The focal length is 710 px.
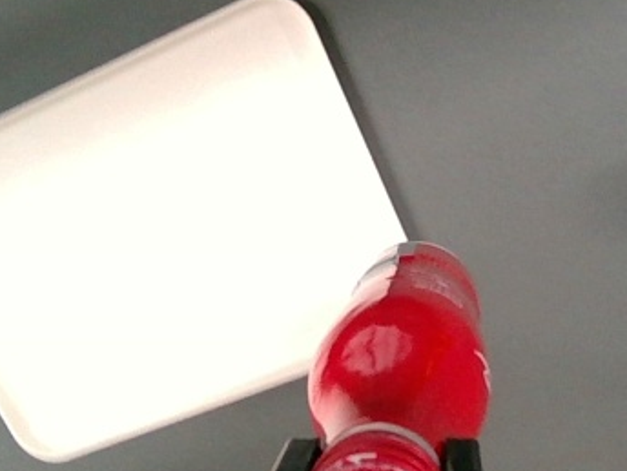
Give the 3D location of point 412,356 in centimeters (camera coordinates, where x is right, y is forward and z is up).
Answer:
(2.3, 15.8, -2.8)

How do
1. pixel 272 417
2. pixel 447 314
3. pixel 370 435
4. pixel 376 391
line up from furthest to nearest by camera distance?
pixel 272 417 > pixel 447 314 > pixel 376 391 > pixel 370 435

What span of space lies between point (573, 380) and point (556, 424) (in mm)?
38

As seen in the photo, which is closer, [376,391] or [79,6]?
[376,391]

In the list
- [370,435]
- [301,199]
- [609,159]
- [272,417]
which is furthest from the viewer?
[272,417]

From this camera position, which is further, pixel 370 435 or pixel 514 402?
pixel 514 402

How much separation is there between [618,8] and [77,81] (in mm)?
381

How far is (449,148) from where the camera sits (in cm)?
48.2

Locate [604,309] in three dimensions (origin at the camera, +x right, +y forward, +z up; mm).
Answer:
(210, 484, -54)

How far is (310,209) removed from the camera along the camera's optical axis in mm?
514

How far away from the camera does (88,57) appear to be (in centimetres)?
52.7

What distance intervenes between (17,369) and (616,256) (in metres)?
0.479

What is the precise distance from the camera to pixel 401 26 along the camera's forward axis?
1.543 feet

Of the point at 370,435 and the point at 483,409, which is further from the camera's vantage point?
the point at 483,409

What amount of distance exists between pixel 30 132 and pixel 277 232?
0.198 metres

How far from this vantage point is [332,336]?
175 millimetres

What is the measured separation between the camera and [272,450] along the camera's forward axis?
0.574m

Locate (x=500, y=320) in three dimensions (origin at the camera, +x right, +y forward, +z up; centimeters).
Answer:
(13.7, 50.4, -6.3)

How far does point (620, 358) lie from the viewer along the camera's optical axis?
490 millimetres

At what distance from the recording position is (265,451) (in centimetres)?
57.6

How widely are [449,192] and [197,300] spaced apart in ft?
0.684

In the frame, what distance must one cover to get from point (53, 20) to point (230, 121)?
14.4 centimetres

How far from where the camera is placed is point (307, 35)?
484mm
